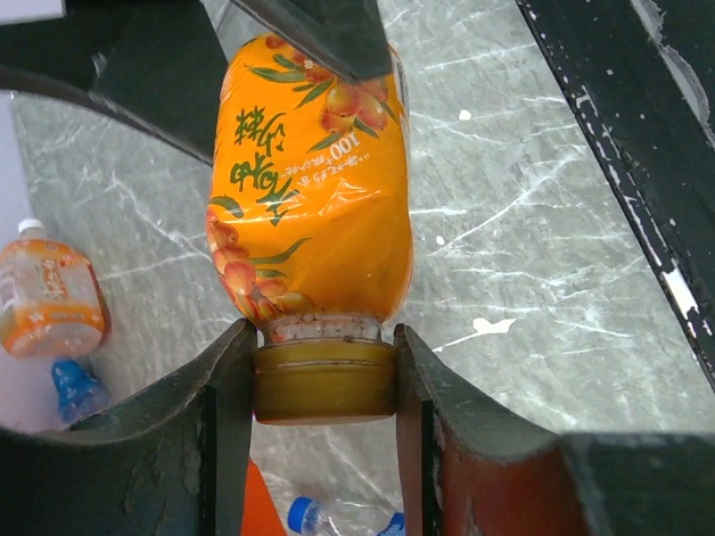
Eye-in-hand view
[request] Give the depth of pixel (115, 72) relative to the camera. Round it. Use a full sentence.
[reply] From the lens, pixel (115, 72) is about 18 cm away.
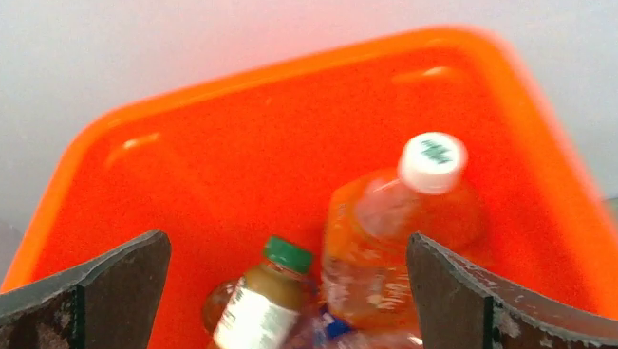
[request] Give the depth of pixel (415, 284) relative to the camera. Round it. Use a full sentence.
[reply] From the lens, pixel (415, 284) is about 14 cm away.
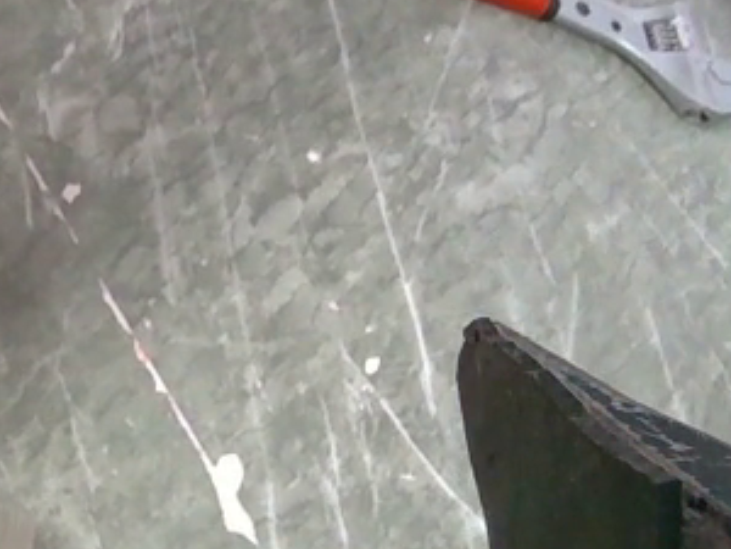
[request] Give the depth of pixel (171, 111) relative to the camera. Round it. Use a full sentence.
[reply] From the lens, pixel (171, 111) is about 44 cm away.
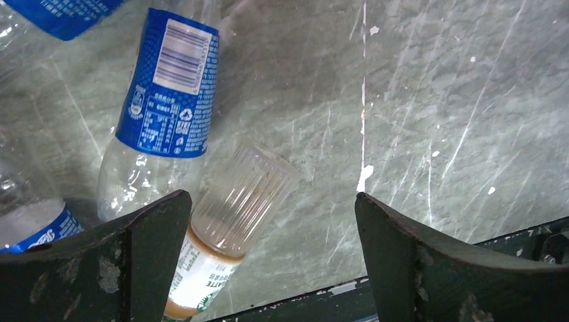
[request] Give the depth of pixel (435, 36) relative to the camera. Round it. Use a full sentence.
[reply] From the lens, pixel (435, 36) is about 25 cm away.
